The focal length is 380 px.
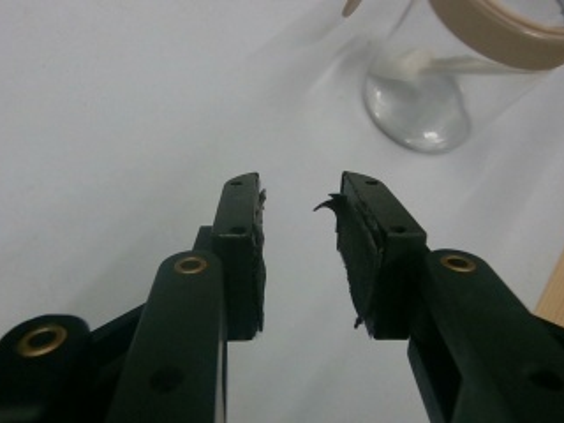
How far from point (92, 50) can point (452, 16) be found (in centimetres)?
19.0

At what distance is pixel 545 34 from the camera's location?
0.155 m

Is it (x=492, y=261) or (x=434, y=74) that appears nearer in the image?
(x=434, y=74)

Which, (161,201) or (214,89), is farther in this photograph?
(214,89)

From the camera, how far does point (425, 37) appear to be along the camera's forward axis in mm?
181

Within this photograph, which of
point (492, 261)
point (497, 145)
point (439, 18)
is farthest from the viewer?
point (497, 145)

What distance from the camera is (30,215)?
17.7 centimetres

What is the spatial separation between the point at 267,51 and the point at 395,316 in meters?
0.207

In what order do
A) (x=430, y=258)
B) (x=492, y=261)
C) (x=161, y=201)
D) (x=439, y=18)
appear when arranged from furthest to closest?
(x=492, y=261), (x=161, y=201), (x=439, y=18), (x=430, y=258)

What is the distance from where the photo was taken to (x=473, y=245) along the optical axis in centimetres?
22.0

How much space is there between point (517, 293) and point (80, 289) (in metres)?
0.227

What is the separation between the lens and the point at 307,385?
17.5 cm

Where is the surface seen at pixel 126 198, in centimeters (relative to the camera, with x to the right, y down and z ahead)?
(-7.8, -0.7, 19.0)

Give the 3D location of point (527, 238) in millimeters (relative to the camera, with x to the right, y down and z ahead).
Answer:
(146, 16, 230)

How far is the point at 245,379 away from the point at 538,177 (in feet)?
0.726

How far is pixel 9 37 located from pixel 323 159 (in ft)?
0.622

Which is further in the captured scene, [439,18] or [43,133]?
[43,133]

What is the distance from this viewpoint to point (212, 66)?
0.230 m

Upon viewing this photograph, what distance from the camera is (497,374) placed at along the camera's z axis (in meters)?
0.049

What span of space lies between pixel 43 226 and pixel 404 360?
185mm

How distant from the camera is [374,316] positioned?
0.080m

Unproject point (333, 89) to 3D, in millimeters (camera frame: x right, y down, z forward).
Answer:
(33, -78, 243)

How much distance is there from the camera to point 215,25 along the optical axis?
0.242 meters
